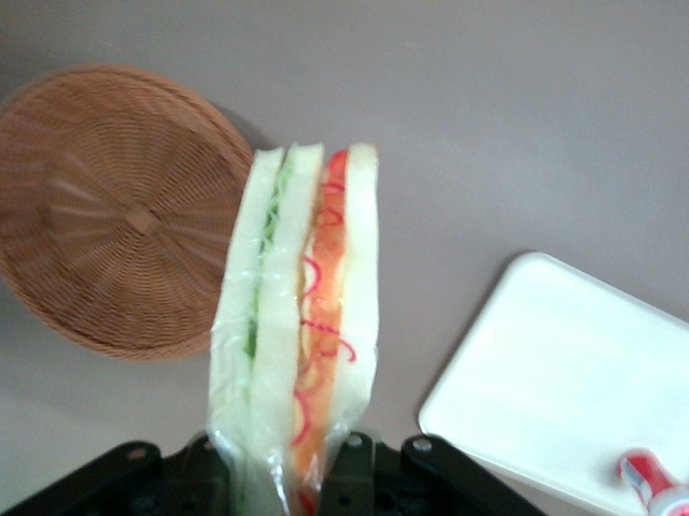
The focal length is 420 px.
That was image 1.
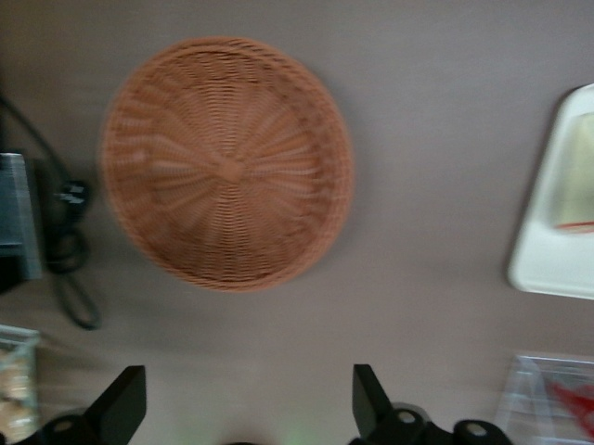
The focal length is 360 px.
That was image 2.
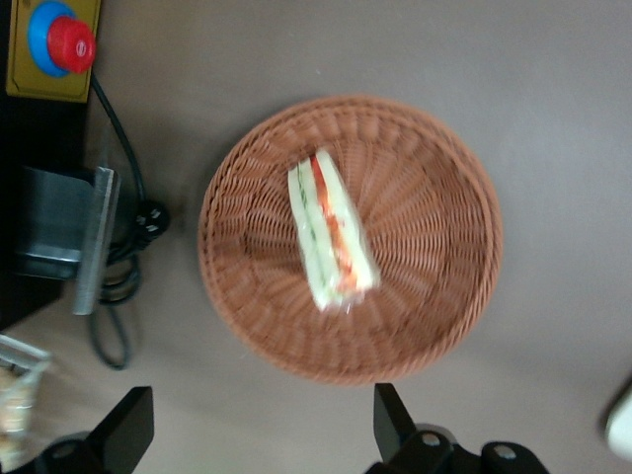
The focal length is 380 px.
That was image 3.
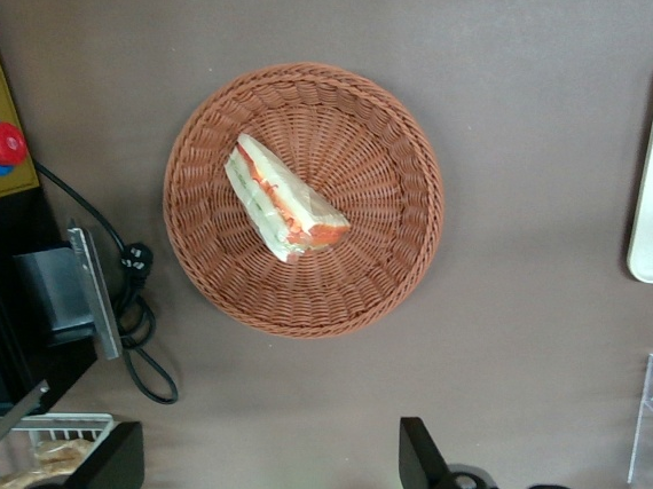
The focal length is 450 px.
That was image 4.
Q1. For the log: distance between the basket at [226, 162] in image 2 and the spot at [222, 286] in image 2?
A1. roughly 15.6 cm

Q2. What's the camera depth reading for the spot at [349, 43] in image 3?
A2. 37.2 cm from the camera.

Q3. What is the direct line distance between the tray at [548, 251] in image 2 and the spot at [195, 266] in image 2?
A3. That's roughly 46.4 cm.

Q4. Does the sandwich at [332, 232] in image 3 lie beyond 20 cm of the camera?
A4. Yes.

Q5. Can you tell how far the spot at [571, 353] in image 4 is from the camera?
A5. Estimated at 56.1 cm.

